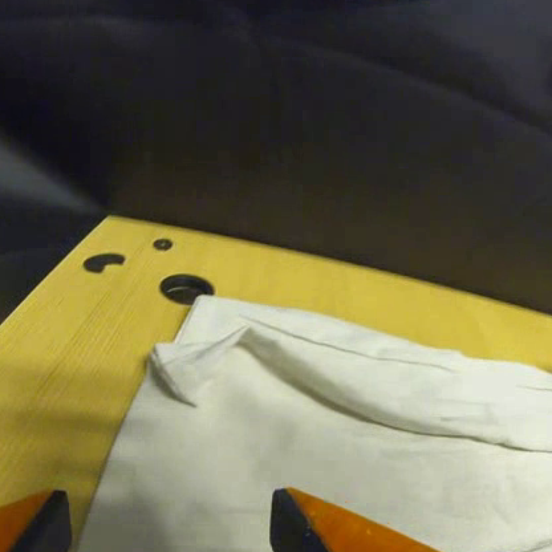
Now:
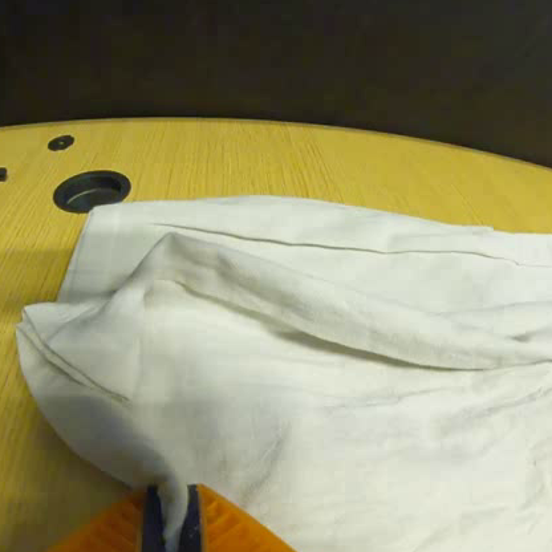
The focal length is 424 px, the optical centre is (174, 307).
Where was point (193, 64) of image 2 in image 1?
[273, 206]
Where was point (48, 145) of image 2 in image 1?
[153, 243]
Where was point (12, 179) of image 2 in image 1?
[127, 265]
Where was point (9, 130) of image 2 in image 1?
[121, 221]
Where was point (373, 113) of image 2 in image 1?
[394, 258]
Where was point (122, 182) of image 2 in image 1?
[207, 286]
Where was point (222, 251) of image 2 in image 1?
[275, 339]
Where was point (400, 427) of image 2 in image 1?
[359, 458]
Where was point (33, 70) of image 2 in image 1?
[158, 185]
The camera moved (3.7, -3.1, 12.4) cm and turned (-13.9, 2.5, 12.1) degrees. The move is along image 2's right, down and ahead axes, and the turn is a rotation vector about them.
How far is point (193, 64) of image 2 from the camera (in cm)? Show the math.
In image 1: (273, 206)
Lens distortion: too large to triangulate
Depth: about 28.9 cm
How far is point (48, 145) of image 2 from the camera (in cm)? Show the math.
In image 1: (153, 243)
Lens distortion: too large to triangulate
Depth: about 34.1 cm
